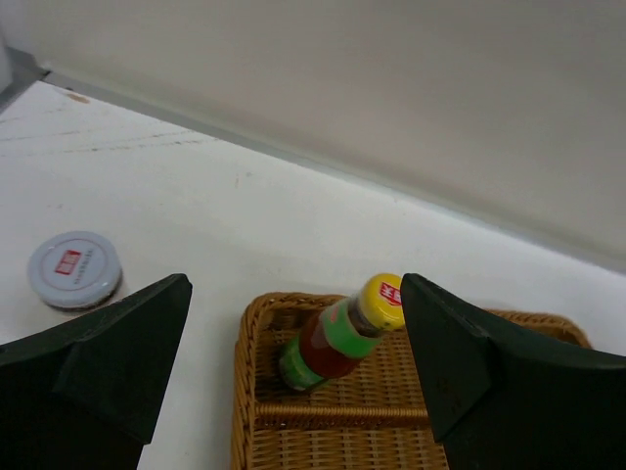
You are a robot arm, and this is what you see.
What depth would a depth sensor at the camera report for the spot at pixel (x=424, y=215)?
557 millimeters
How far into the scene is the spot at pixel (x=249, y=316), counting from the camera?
337 millimeters
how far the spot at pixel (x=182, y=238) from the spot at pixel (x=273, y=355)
167 millimeters
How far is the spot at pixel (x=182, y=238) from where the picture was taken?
429 millimeters
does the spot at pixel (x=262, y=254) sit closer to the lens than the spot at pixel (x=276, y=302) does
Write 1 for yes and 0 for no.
0
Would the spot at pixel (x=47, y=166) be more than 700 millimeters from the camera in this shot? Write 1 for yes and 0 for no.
0
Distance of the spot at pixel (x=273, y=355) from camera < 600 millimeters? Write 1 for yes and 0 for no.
1
